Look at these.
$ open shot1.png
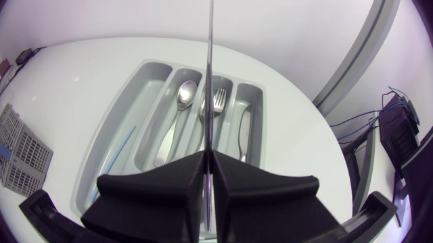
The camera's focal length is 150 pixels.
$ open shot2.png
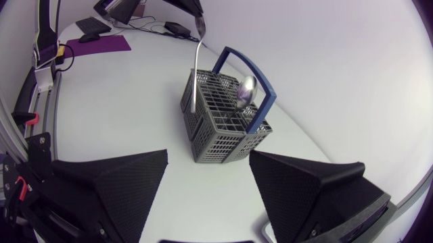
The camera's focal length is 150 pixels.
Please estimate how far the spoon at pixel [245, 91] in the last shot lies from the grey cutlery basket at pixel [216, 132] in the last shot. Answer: 0.084 metres.
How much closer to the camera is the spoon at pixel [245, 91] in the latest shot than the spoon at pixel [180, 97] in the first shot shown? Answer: 0.061 metres.
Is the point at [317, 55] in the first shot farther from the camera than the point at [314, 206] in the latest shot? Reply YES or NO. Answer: YES.
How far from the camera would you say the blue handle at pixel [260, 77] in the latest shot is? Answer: 0.259 metres.
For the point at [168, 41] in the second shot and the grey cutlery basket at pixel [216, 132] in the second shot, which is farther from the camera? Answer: The point at [168, 41] in the second shot.
